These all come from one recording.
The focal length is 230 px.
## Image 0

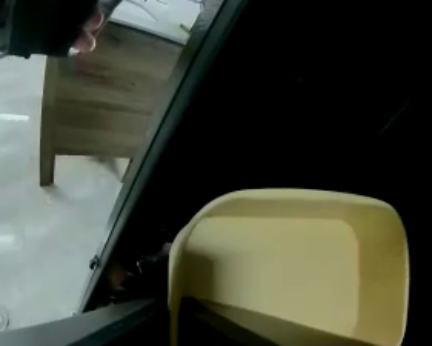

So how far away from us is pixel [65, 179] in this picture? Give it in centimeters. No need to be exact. 96 centimetres
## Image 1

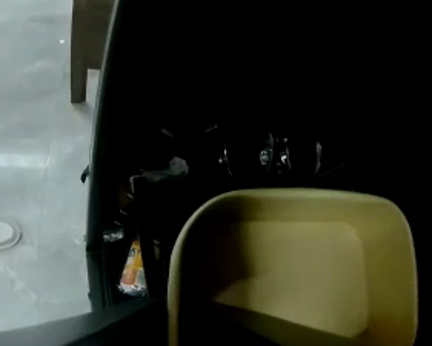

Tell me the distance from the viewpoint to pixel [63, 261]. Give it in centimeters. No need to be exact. 62 centimetres
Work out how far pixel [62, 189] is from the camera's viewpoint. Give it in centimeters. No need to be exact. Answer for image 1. 71 centimetres
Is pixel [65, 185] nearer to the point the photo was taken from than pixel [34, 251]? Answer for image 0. no
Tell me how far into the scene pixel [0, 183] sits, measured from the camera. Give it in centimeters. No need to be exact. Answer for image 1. 60 centimetres
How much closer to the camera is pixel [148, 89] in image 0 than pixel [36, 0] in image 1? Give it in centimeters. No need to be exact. 23 centimetres
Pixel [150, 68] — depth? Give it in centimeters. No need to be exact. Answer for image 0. 74 centimetres
